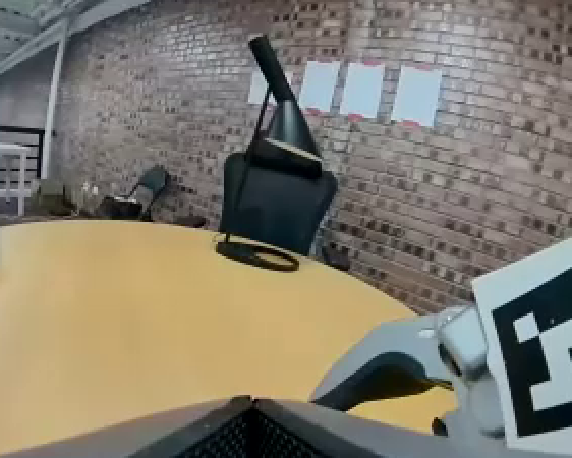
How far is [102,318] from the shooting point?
1.150ft

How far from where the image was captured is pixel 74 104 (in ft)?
10.973

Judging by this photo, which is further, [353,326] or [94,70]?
[94,70]

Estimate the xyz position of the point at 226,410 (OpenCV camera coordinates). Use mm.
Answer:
(-19, 62, 93)

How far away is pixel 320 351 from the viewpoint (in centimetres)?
41.6

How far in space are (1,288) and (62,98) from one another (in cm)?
466.1

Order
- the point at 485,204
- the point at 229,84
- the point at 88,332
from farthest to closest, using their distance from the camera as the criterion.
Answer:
the point at 229,84
the point at 485,204
the point at 88,332

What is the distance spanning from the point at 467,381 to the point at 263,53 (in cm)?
72.1

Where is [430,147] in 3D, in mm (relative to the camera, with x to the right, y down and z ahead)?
(740, -420, 1507)

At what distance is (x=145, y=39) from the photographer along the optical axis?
260.4cm

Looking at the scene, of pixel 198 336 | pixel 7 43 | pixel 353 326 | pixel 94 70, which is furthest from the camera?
pixel 7 43

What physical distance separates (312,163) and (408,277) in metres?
0.794

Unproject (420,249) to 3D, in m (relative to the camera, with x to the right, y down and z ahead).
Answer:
(0.700, 0.100, 1.553)

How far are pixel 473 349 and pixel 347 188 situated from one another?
5.440 ft

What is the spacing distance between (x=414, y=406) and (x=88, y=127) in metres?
4.056

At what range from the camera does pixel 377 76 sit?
160.9 cm

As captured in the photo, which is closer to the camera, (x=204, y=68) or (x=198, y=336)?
(x=198, y=336)

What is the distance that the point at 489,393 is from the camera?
0.373ft

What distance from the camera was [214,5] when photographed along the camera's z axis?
7.109 feet

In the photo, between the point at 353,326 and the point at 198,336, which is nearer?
the point at 198,336

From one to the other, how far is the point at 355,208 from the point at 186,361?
1505mm

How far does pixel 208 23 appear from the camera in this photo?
2206 mm

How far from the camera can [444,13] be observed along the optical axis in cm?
141.2
